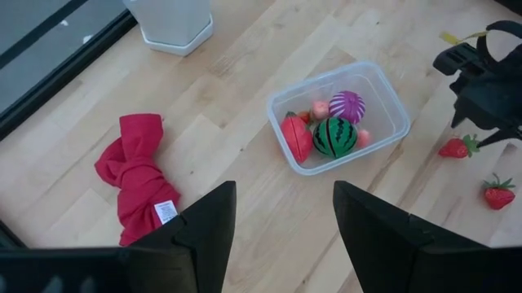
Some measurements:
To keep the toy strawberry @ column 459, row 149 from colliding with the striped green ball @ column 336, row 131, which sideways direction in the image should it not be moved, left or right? left
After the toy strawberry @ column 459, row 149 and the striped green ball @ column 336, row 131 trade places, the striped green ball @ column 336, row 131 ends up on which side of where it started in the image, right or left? right
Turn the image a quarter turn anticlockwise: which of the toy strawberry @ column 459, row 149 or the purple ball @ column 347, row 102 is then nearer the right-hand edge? the toy strawberry
